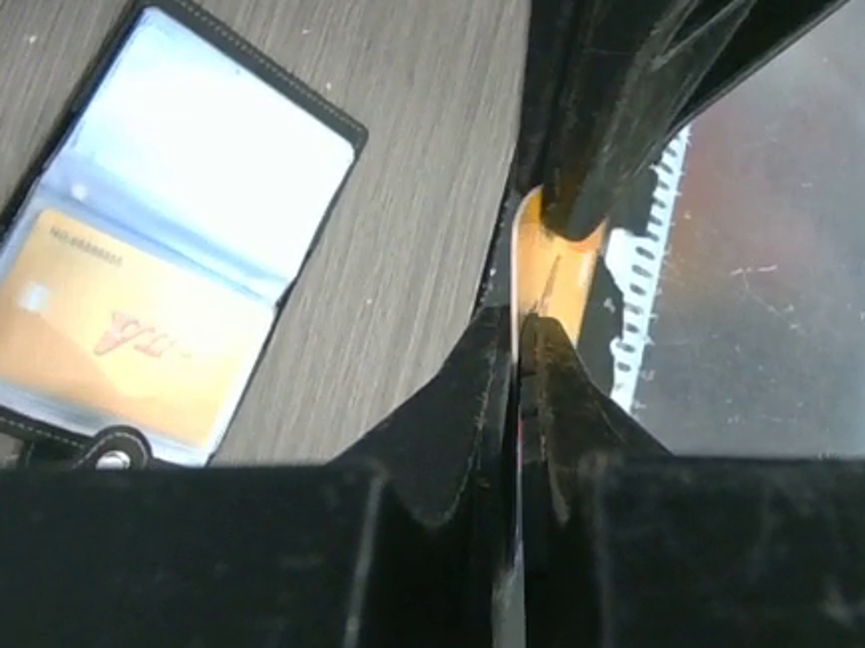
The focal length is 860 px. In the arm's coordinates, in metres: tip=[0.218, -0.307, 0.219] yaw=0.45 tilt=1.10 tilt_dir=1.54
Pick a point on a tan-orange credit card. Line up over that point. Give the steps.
Tan-orange credit card: at (118, 333)
Spot straight below the gripper: (128, 287)
Gap right in the image ≈ -0.002 m
Gap up in the image ≈ -0.016 m
Image right, in the arm's axes = (cos(yaw), sin(yaw)) = (cos(0.45), sin(0.45)) = (0.900, 0.435)
Image up, in the arm's axes = (-sin(yaw), cos(yaw)) = (-0.435, 0.900)
Move = gap right × image right + gap up × image up = -0.002 × (0.900, 0.435) + (-0.016) × (-0.435, 0.900) = (0.005, -0.015) m
New position = tip + move = (0.218, -0.307) + (0.005, -0.015) = (0.223, -0.322) m
Distance to move = √(0.005² + (-0.015)²) = 0.016 m
Already lined up (within 0.02 m)? 0.016 < 0.02, so yes
